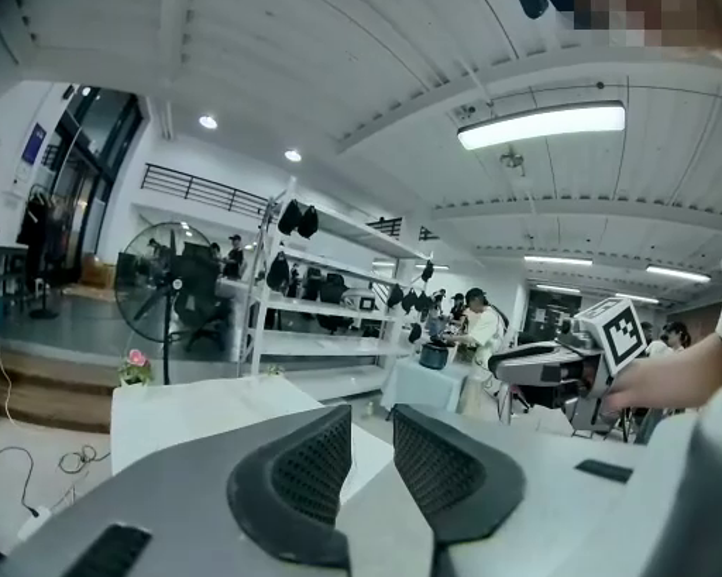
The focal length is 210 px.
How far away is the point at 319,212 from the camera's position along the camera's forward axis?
1.738 meters

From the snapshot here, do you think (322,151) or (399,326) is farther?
(399,326)

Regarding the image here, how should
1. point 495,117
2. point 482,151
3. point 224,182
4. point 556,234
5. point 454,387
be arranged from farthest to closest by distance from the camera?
point 224,182, point 556,234, point 482,151, point 454,387, point 495,117

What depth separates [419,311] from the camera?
270.3 cm

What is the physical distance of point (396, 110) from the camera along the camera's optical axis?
1575mm

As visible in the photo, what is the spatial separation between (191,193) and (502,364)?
267.58 inches

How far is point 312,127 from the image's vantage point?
6.724 feet

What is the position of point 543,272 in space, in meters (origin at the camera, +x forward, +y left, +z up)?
(4.002, -4.210, 0.418)

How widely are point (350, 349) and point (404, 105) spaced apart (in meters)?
2.338

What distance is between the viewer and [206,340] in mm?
2182

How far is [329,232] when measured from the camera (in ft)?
7.863

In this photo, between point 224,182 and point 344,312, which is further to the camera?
point 224,182

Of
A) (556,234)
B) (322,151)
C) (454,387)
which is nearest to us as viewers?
(454,387)

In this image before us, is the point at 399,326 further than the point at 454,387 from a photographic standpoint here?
Yes

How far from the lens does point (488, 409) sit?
2.339 metres

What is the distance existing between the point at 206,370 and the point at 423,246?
4.741 metres

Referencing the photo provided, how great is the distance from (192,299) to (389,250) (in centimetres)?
234.8

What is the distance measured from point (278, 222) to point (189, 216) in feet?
16.744

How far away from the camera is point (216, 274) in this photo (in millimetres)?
1855

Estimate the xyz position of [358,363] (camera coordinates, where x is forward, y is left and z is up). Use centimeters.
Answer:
(304.5, 3.6, -111.0)

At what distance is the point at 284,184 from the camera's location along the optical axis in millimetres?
5431

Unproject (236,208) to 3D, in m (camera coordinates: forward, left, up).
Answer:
(5.183, 3.363, 2.197)

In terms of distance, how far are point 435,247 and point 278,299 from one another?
4094mm
